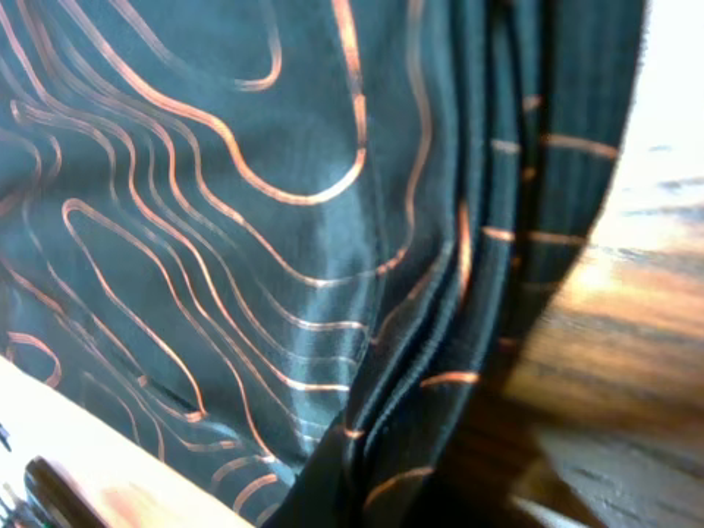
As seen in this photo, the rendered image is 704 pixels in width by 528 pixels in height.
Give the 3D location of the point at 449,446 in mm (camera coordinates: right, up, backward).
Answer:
(18, -34, -88)

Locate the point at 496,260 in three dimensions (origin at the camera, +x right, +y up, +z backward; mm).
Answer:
(20, 1, -65)

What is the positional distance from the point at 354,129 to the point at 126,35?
6.4cm

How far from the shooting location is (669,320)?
2.12 inches

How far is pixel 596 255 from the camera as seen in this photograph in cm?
5.7

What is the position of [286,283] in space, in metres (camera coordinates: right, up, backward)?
(-0.013, -0.004, -0.100)

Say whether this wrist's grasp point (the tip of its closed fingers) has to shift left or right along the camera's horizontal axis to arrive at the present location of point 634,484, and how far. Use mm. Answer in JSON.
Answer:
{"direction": "right", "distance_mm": 36}

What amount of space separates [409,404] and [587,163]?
4.9 centimetres

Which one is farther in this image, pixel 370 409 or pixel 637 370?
pixel 370 409

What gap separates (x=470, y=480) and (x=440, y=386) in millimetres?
23

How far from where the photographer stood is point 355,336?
9.0 centimetres

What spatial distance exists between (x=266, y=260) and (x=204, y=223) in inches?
0.85

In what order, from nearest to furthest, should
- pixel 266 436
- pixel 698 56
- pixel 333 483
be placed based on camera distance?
pixel 698 56 < pixel 333 483 < pixel 266 436

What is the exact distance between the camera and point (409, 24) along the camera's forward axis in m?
0.06

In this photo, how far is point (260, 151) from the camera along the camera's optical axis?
0.09m

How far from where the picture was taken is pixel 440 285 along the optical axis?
71 millimetres

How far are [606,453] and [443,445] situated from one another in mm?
26

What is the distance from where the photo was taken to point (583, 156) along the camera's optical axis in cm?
5.3

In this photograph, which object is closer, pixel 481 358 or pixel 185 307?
pixel 481 358

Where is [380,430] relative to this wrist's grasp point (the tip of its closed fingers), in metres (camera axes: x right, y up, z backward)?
(0.001, 0.006, 0.014)

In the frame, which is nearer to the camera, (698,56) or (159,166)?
(698,56)

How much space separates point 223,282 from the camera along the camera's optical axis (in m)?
0.12

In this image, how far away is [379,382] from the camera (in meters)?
0.08

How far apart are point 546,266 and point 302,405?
0.07m

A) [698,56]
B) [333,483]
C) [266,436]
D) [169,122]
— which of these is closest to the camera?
[698,56]

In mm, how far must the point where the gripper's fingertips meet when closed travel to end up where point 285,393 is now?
30

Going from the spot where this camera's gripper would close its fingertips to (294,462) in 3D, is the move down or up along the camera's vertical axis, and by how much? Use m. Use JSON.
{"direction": "down", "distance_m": 0.020}
